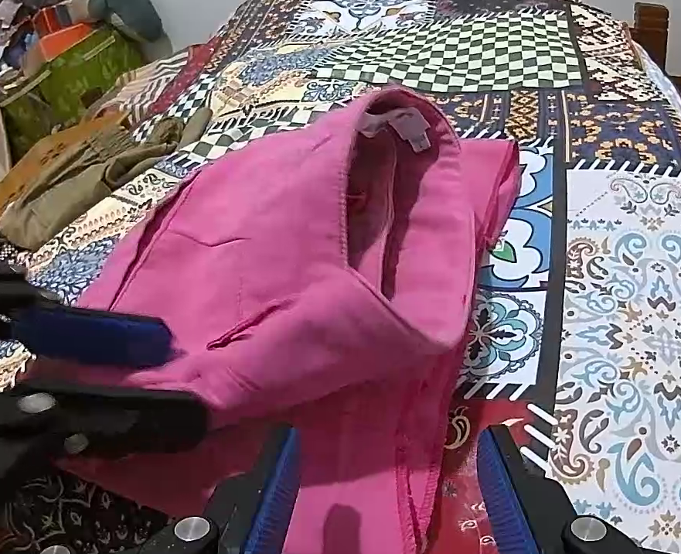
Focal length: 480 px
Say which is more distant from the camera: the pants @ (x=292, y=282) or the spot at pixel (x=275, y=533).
pants @ (x=292, y=282)
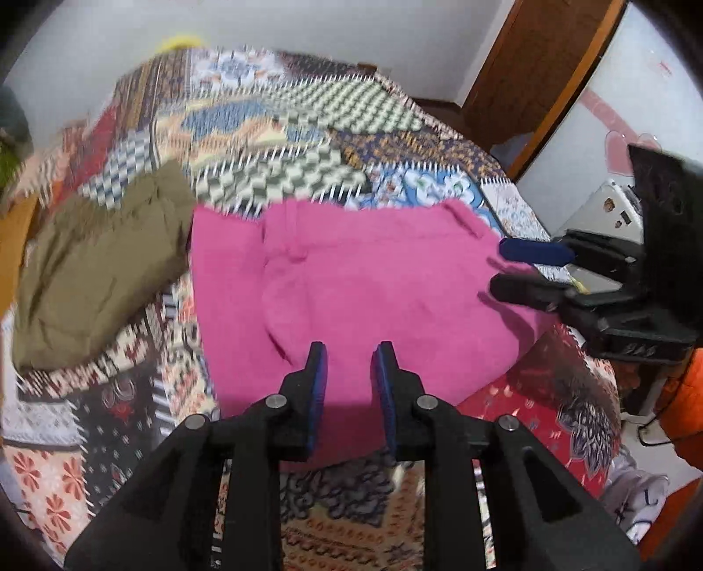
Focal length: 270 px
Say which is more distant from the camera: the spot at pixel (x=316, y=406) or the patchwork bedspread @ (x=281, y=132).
patchwork bedspread @ (x=281, y=132)
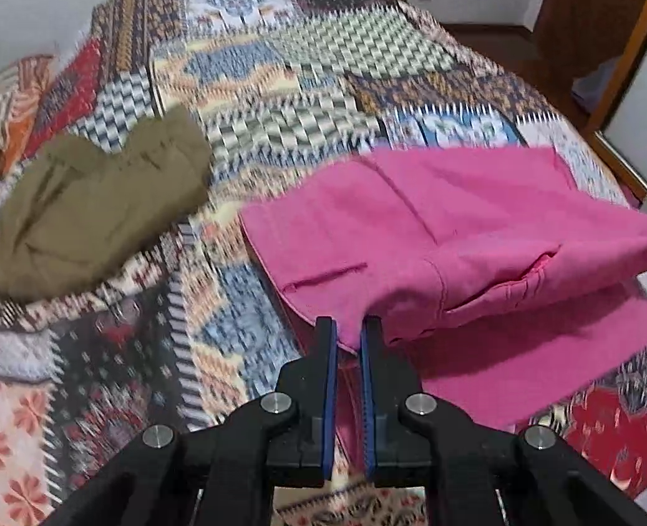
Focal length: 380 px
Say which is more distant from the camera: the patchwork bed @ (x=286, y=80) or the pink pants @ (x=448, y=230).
patchwork bed
